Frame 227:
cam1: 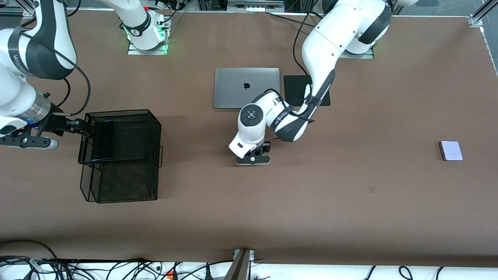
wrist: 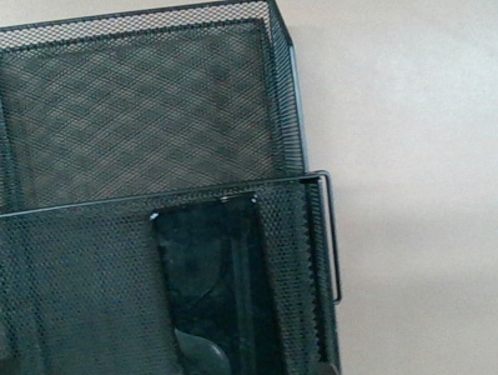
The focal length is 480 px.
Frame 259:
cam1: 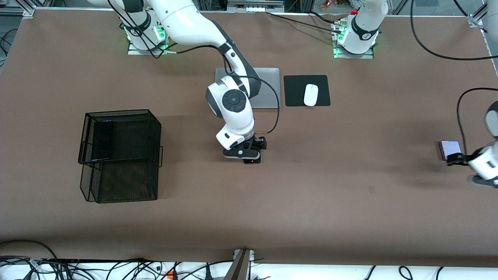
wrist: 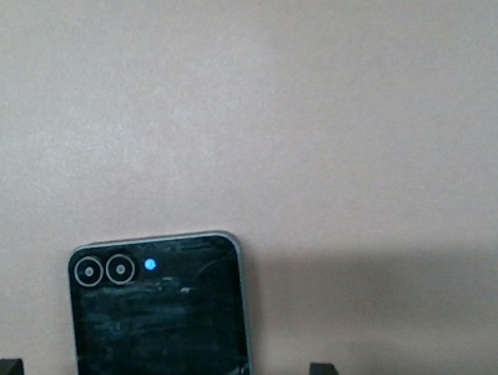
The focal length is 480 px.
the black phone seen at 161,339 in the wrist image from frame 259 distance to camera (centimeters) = 19.4
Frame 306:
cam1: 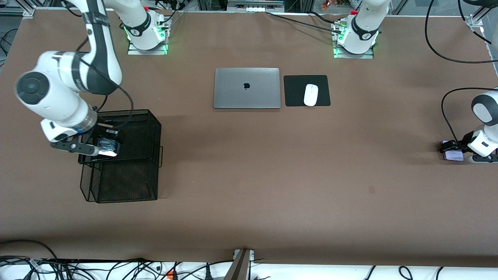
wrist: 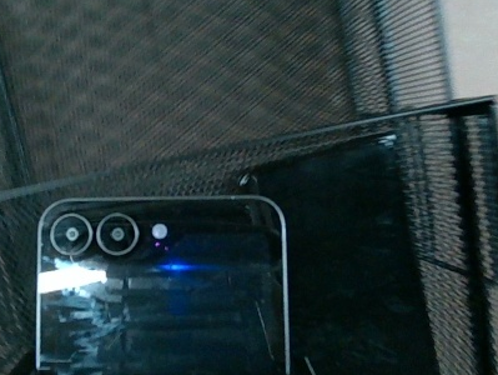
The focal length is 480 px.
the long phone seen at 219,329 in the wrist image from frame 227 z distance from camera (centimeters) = 31.2
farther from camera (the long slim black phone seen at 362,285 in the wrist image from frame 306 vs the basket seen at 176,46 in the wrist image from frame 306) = basket
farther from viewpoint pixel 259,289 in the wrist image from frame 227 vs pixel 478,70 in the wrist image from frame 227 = pixel 478,70 in the wrist image from frame 227
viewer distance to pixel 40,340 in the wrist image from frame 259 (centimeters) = 20.6
